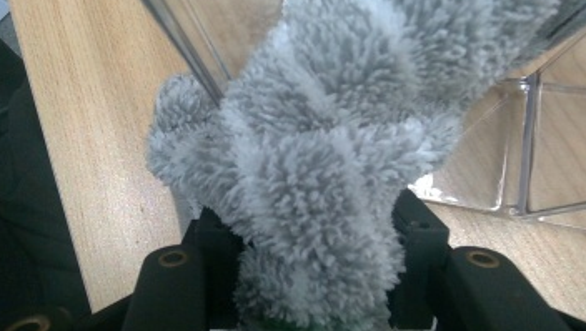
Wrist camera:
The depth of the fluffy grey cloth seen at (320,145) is 7 centimetres.
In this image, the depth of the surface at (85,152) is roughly 13 centimetres.
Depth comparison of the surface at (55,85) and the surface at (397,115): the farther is the surface at (55,85).
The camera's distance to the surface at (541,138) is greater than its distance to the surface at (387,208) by 5 centimetres.
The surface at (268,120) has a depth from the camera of 7 centimetres.
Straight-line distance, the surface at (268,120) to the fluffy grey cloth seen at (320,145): 1 centimetre.
